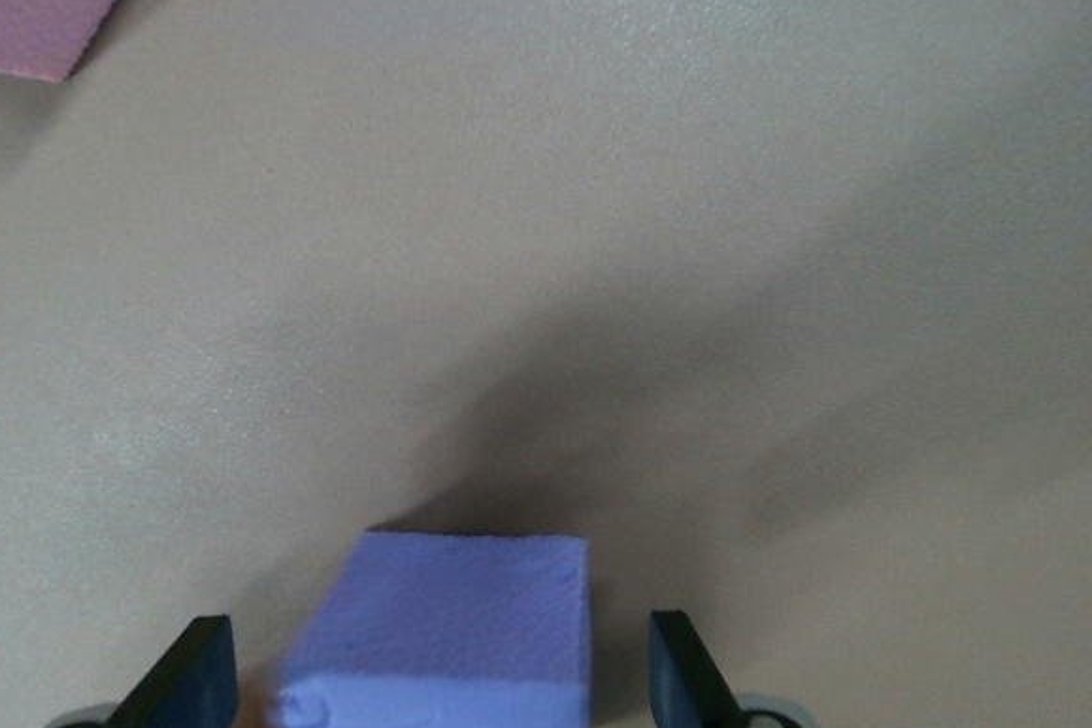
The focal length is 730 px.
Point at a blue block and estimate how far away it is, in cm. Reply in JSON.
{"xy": [436, 687], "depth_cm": 12.9}
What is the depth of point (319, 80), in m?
0.169
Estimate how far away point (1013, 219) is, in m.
0.161
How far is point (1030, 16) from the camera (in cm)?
15.2
